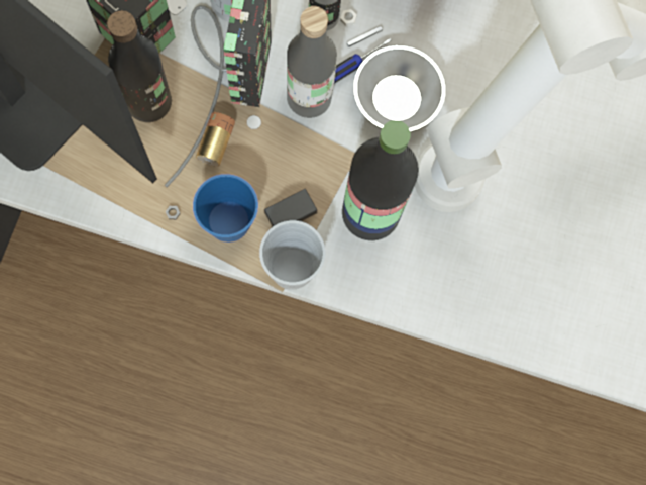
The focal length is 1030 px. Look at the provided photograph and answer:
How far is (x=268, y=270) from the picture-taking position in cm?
122.7

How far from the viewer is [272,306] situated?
2105 millimetres

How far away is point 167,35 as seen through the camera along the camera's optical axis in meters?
1.335

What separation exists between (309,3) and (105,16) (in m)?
0.261

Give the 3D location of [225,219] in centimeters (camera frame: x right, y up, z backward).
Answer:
(-12.4, 2.9, -130.4)

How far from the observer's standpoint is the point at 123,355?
2.071 meters

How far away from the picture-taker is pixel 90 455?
2023 mm

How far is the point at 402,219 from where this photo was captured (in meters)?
1.320

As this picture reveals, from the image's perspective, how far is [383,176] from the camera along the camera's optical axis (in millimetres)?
1097

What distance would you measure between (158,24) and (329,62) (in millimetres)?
239

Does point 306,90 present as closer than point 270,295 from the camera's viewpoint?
Yes

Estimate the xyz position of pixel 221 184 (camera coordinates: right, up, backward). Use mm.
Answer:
(-125, 71, -1262)

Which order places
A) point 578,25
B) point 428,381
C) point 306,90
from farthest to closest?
1. point 428,381
2. point 306,90
3. point 578,25

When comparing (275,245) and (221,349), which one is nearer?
(275,245)

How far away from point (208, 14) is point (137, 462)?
1.004m

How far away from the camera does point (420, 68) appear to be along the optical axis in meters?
1.348

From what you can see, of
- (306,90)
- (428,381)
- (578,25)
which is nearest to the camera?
(578,25)

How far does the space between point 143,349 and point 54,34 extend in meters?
1.247

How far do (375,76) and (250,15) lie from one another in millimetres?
229

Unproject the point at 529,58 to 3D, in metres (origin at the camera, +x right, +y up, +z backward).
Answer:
(0.194, 0.174, -0.967)

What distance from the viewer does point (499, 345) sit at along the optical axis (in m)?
1.287

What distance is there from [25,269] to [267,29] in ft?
3.396
